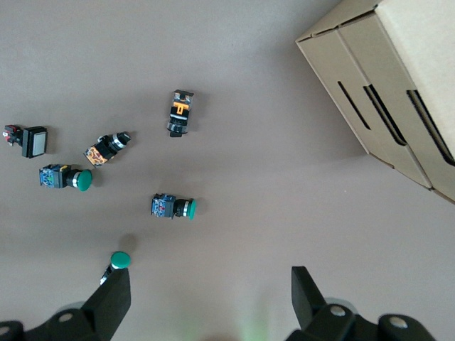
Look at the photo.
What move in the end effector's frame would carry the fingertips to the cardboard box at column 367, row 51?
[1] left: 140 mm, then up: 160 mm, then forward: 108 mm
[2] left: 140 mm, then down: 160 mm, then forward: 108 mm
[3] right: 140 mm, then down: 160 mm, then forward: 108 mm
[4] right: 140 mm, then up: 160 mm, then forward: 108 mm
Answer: 4
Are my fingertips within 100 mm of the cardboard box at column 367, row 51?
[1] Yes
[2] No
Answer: 2
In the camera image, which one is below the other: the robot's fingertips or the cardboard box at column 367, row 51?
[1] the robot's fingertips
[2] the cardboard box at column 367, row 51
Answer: 1
